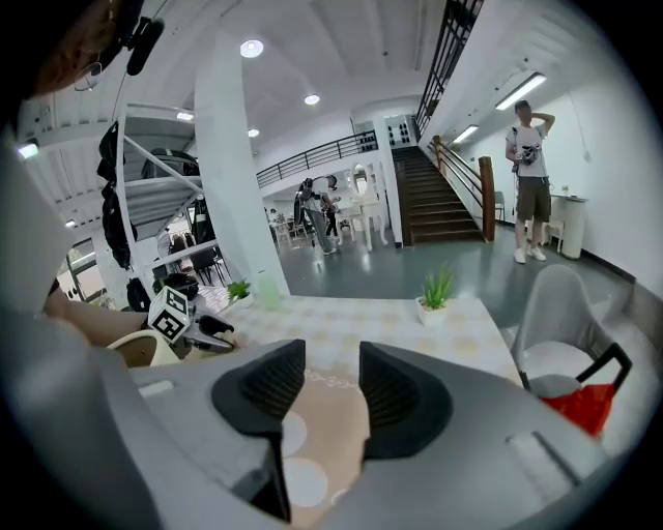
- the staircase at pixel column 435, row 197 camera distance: 273.8 cm
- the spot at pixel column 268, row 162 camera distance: 519.1 cm
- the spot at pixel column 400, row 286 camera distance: 145.4 cm
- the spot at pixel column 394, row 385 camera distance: 6.3 cm
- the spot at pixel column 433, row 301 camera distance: 25.8 cm
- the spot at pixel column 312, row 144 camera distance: 483.9 cm
